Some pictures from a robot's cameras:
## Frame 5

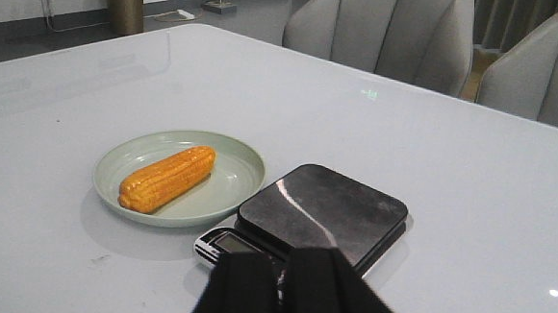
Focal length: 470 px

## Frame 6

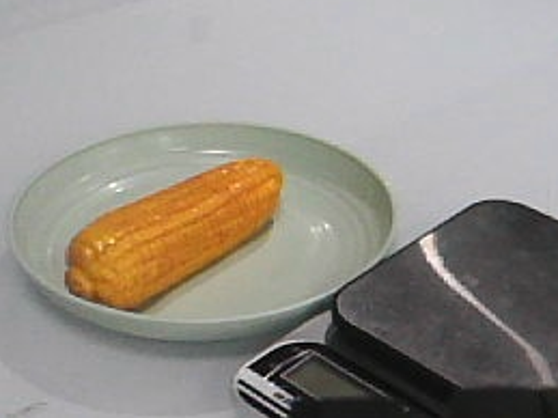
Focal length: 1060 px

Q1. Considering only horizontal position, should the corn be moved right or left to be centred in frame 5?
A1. right

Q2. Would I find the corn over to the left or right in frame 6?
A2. left

